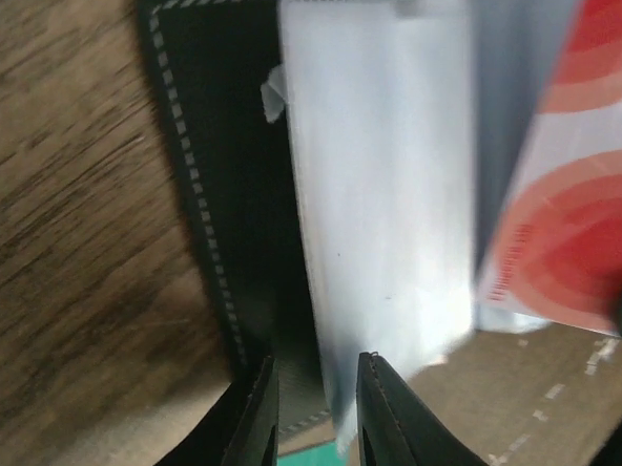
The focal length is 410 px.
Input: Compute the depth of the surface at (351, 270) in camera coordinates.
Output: 0.103 m
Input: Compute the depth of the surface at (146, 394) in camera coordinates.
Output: 0.090 m
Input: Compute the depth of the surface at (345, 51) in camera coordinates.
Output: 0.088 m
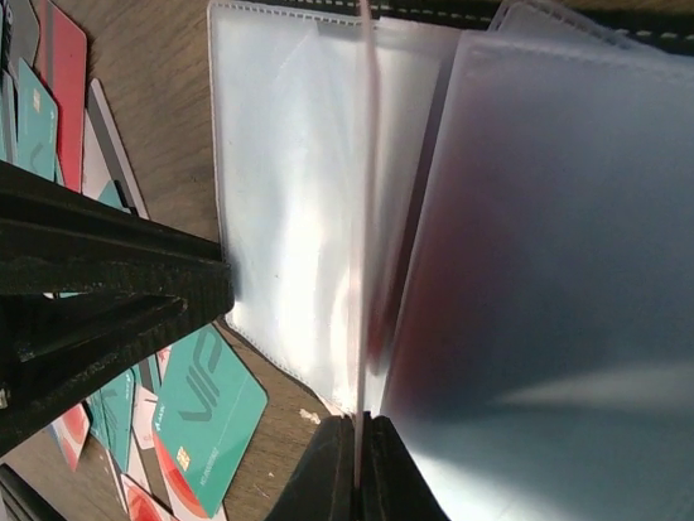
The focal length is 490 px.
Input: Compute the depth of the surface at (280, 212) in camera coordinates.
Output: 0.125 m
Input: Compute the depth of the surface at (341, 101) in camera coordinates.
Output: 0.101 m
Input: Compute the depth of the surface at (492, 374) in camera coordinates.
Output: 0.092 m
